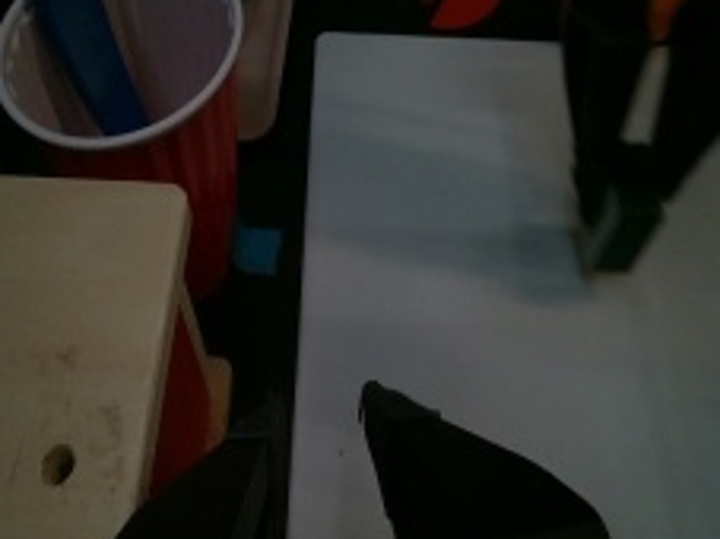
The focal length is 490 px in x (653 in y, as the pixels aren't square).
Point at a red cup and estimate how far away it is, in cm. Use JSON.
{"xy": [134, 52], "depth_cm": 22.7}
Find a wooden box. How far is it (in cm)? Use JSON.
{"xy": [20, 337], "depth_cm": 13.5}
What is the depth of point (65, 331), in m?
0.14
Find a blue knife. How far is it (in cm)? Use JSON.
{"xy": [77, 14], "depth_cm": 19.4}
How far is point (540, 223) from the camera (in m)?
0.27
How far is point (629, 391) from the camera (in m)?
0.23
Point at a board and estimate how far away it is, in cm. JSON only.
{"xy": [448, 242], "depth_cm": 26.2}
